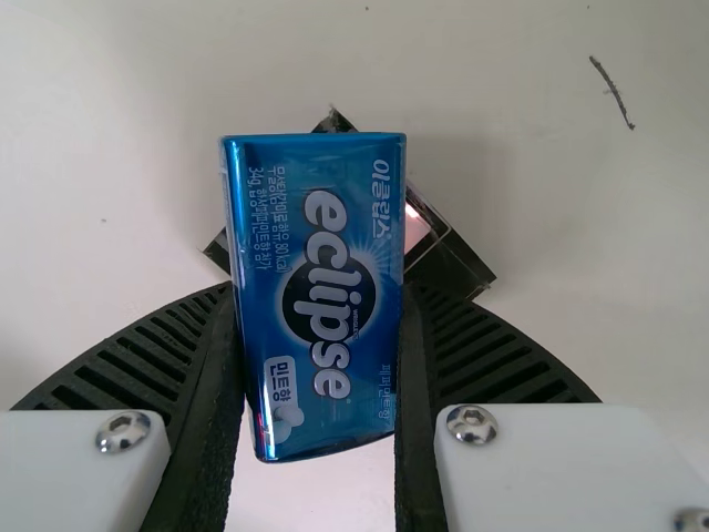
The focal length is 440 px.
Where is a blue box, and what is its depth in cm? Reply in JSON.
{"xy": [316, 200], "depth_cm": 9.0}
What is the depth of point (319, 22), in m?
0.114
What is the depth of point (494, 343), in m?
0.089
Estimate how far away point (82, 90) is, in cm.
12.3
